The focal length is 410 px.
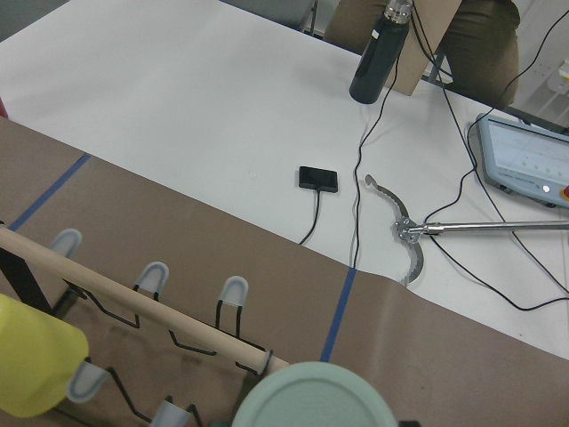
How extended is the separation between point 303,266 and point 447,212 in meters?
0.398

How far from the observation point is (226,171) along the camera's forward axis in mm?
744

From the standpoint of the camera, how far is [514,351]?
1.731ft

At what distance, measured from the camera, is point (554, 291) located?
2.424 ft

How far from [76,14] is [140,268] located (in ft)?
2.414

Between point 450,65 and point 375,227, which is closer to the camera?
point 375,227

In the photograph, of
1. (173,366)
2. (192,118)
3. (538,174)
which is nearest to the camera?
(173,366)

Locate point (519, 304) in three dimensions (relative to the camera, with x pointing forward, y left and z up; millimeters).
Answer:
(707, -404, -154)

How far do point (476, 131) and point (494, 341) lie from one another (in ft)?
1.949

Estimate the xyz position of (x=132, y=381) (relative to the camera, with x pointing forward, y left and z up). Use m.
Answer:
(0.418, 0.154, -0.168)

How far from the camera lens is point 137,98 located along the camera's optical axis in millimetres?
808

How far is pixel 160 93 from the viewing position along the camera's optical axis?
2.722 ft

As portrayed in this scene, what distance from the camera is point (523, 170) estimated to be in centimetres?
87.8

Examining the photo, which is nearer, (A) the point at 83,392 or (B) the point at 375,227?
(A) the point at 83,392

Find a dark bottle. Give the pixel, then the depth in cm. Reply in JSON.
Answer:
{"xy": [378, 53], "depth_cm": 85.7}

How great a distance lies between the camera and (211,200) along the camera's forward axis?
27.51 inches

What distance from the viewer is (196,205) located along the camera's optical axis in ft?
1.843

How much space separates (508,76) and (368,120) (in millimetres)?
471
